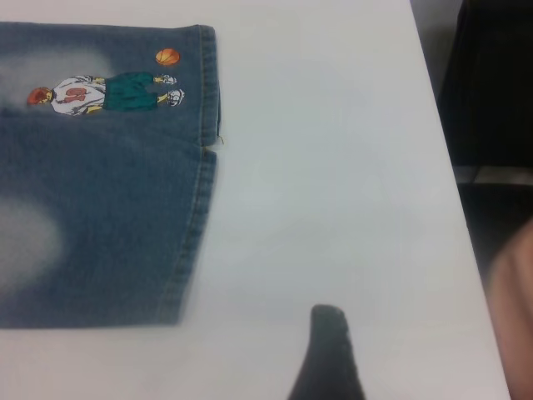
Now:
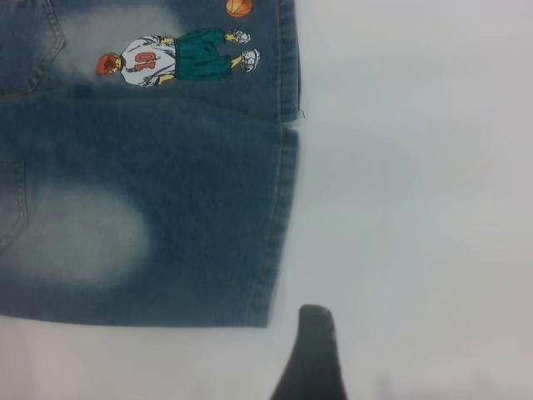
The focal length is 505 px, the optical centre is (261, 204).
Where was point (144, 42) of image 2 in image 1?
[76, 80]
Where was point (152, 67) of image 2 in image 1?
[82, 99]
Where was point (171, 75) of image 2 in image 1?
[100, 106]
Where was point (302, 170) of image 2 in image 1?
[219, 184]
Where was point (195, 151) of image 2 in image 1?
[117, 166]
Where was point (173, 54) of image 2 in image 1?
[103, 90]
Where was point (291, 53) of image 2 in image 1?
[213, 93]
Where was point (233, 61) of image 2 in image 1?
[159, 97]
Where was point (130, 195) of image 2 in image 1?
[47, 205]
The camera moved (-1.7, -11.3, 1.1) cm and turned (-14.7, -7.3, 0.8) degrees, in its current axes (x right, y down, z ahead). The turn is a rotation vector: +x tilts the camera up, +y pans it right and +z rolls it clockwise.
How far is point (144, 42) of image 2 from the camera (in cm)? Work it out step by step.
Same point in image 1: (76, 80)
Lens distortion: small
Corrected for the turn = (76, 80) rotated by (14.7, 7.3, -0.8) degrees = (129, -59)
Parallax in y = -59 - 42 = -101 px
Pixels from centre = -59 - 204 = -263 px
Depth = (focal length * move down - pixels from centre * move ahead) / parallax = (505 * (-11.3) - (-263) * 1.1) / (-101) = (-5706.5 - (-289.3)) / (-101) = -5417.2 / (-101) = 53.6 cm
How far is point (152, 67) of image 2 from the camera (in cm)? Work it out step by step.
Same point in image 1: (82, 99)
Lens distortion: small
Corrected for the turn = (82, 99) rotated by (14.7, 7.3, -0.8) degrees = (137, -38)
Parallax in y = -38 - 67 = -105 px
Pixels from centre = -38 - 204 = -242 px
Depth = (focal length * move down - pixels from centre * move ahead) / parallax = (505 * (-11.3) - (-242) * 1.1) / (-105) = (-5706.5 - (-266.2)) / (-105) = -5440.3 / (-105) = 51.8 cm
